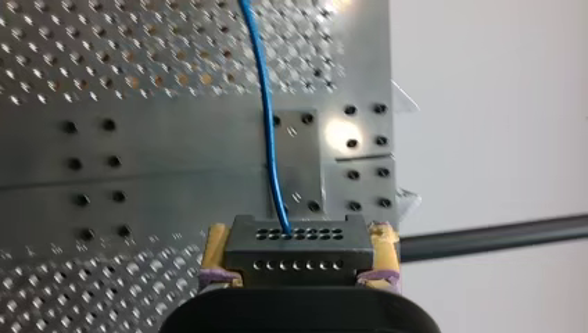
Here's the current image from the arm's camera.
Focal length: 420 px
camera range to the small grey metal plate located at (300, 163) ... 38.1 cm.
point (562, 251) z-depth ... 48.0 cm.
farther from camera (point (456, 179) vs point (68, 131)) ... Point (456, 179).
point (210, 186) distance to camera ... 37.4 cm.
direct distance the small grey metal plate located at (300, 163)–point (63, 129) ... 20.1 cm.
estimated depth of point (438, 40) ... 41.9 cm.
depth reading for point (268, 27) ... 36.6 cm.
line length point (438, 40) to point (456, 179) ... 14.6 cm.
